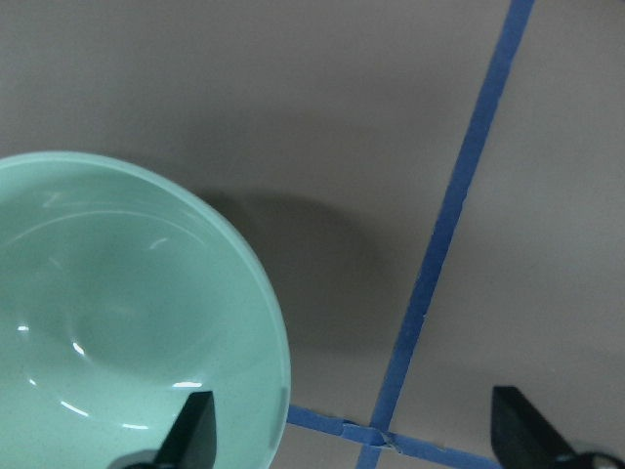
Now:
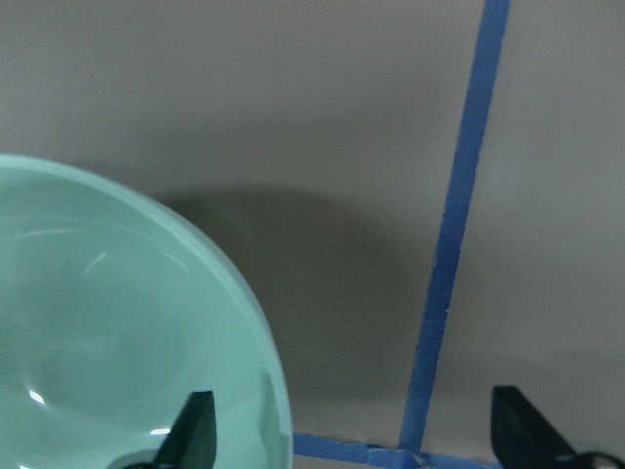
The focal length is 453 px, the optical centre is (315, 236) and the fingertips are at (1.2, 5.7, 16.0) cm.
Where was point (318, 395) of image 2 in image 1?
[306, 373]
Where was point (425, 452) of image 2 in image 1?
[392, 432]
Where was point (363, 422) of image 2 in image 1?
[343, 401]
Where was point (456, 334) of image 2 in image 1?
[432, 334]
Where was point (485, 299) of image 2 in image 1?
[462, 305]
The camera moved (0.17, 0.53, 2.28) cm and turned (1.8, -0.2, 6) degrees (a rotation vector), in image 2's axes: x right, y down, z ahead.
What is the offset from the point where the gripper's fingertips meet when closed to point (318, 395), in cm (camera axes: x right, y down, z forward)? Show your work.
Same point in image 1: (306, 373)
Lens distortion: small
Without the rotation = (306, 373) rotated by (-1.8, 0.2, -6) degrees = (323, 389)
Disparity in y = 389 - 395 = -6 px, too small to triangulate
Estimated depth ≈ 18.9 cm
Right of the camera = (x - centre x) * depth / focal length = (318 - 315) * 18.9 / 453 = 0.1 cm
Down from the camera = (y - centre y) * depth / focal length = (395 - 236) * 18.9 / 453 = 6.6 cm
Offset = (right, down, depth) - fingertips = (0.1, 6.6, 18.9) - (1.2, 5.7, 16.0) = (-1.1, 0.9, 2.9) cm
Is that point where the fingertips would close? no
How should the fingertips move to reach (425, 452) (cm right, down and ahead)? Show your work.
Same point in image 1: (392, 432)
Lens distortion: small
Without the rotation = (392, 432) rotated by (-1.8, 0.2, -6) degrees = (416, 440)
Disparity in y = 440 - 452 = -12 px
Pixels from centre = 440 - 236 = 204 px
Depth = (focal length * move down - pixels from centre * move ahead) / disparity = (453 * 0.53 - 204 * 2.28) / (-12) = (240.09 - 465.12) / (-12) = -225.03 / (-12) = 18.8 cm
Right of the camera = (x - centre x) * depth / focal length = (425 - 315) * 18.8 / 453 = 4.6 cm
Down from the camera = (y - centre y) * depth / focal length = (452 - 236) * 18.8 / 453 = 9.0 cm
Offset = (right, down, depth) - fingertips = (4.6, 9.0, 18.8) - (1.2, 5.7, 16.0) = (3.4, 3.3, 2.8) cm
Is that point where the fingertips would close? no
